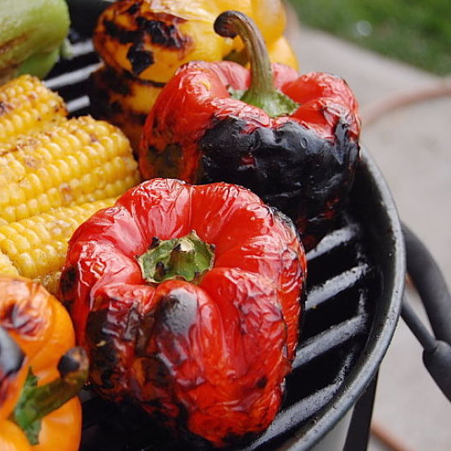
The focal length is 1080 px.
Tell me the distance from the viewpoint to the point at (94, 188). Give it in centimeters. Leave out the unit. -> 46.5
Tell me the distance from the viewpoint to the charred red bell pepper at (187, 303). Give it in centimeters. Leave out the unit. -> 35.9
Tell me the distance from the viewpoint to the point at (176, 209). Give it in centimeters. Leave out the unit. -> 39.7
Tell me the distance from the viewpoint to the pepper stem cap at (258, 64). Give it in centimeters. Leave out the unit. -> 44.3
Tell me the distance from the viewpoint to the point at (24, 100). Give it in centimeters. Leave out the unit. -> 48.9
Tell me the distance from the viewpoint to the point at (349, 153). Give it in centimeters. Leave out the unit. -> 43.7
